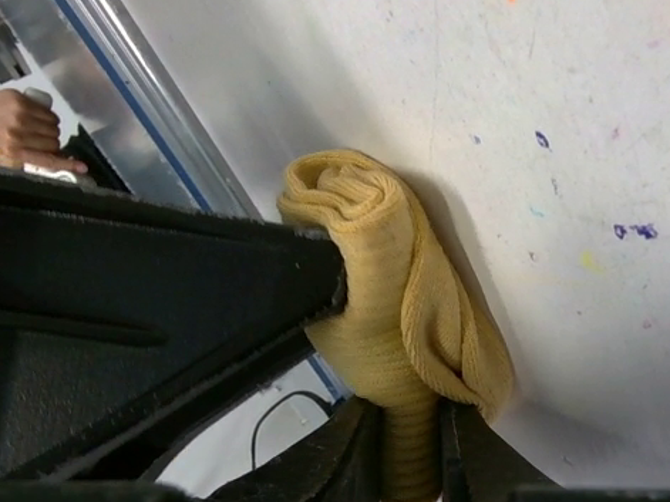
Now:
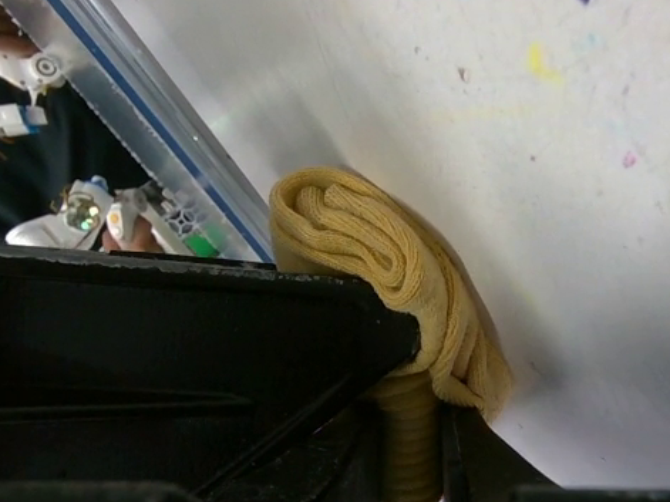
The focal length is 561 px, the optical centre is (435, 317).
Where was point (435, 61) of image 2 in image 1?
[513, 245]
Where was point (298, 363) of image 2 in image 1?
moved
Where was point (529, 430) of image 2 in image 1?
out of view
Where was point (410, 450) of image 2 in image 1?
on the gripper
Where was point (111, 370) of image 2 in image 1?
moved
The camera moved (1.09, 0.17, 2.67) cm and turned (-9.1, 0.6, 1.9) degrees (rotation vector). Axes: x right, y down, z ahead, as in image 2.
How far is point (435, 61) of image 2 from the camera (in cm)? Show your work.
In image 1: (513, 245)
Lens distortion: small
Corrected for the turn = (513, 245) rotated by (9.1, -0.6, -1.9) degrees = (506, 149)
Disparity in y = 149 − 61 = 88 px
Pixels from centre = 149 − 317 = -168 px
Depth = (focal length × move down − pixels from centre × move ahead) / disparity = (561 × 0.17 − (-168) × 2.67) / 88 = (95.37 − (-448.56)) / 88 = 543.93 / 88 = 6.2 cm
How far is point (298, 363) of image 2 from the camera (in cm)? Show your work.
In image 1: it moved, so can't triangulate
Estimated depth ≈ 10.1 cm
